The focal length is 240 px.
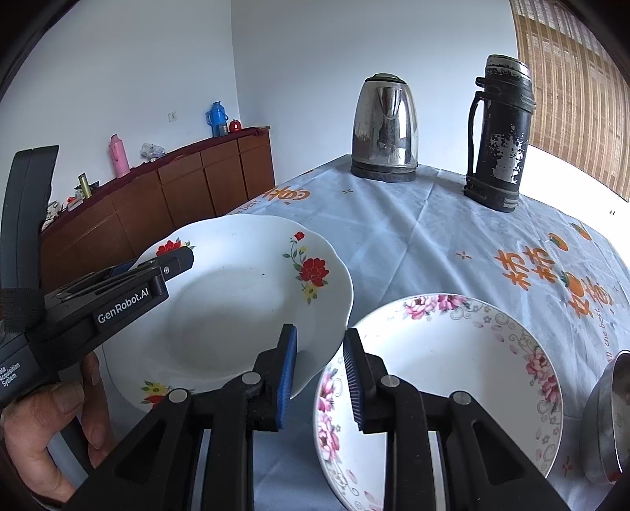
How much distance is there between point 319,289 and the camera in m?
0.159

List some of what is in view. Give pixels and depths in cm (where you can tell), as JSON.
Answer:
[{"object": "dark thermos", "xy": [498, 138], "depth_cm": 30.7}, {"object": "steel kettle", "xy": [384, 130], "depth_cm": 43.4}, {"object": "blue tablecloth", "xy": [433, 236], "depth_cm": 30.6}, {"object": "metal bowl", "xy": [606, 417]}]

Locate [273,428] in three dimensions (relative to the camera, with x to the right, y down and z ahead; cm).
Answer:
(-1.3, 4.8, 6.2)

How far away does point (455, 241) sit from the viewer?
0.296m

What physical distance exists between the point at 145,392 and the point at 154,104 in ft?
7.751

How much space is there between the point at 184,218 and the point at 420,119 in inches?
76.15

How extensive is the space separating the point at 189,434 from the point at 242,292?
0.134m

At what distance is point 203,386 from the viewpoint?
0.419 feet

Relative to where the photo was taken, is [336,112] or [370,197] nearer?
[370,197]

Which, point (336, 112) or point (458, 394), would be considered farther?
point (336, 112)

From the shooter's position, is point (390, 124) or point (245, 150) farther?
point (245, 150)

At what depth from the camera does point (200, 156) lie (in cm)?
161.2

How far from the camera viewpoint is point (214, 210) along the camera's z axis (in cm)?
192.6

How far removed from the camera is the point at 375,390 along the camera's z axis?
0.238 ft

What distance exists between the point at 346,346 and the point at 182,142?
8.016ft

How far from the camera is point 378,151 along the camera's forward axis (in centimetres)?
46.5

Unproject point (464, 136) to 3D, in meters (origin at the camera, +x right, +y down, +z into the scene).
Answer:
(0.991, -0.910, 1.229)

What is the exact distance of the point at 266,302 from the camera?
17.6 cm
